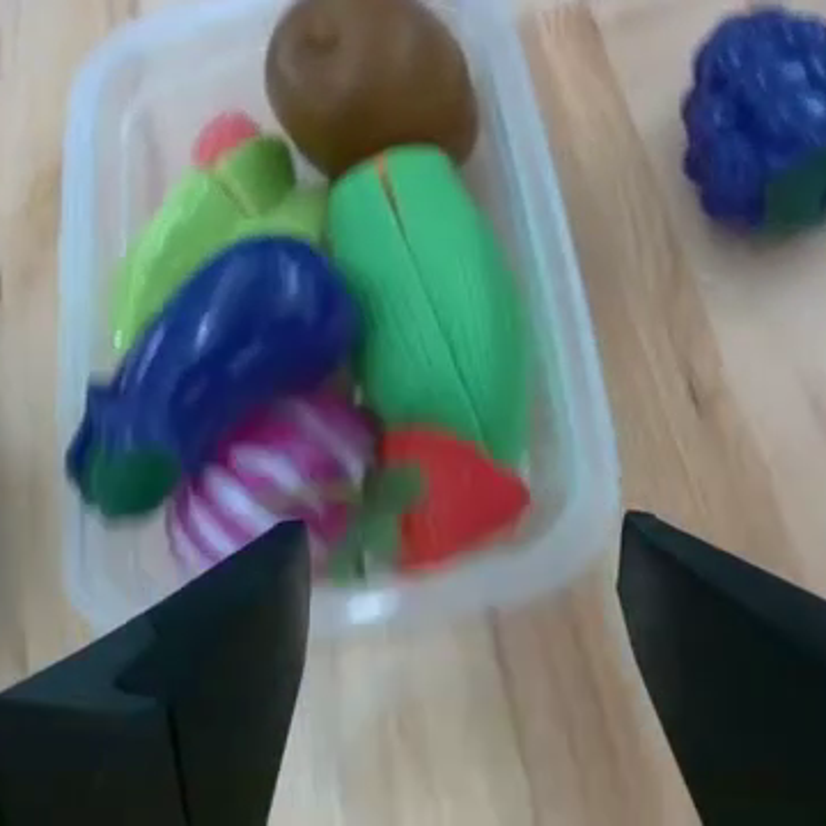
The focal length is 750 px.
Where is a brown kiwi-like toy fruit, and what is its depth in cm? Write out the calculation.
Pixel: (370, 90)
Edges: (267, 89), (471, 89)
Size in the image = 471 - 267 = 204 px
Actual size ≈ 5.1 cm
Depth = focal length × actual size / size in the image = 750 × 5.1 / 204 = 18.7 cm
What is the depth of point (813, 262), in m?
0.201
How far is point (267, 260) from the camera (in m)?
0.157
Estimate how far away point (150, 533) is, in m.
0.186
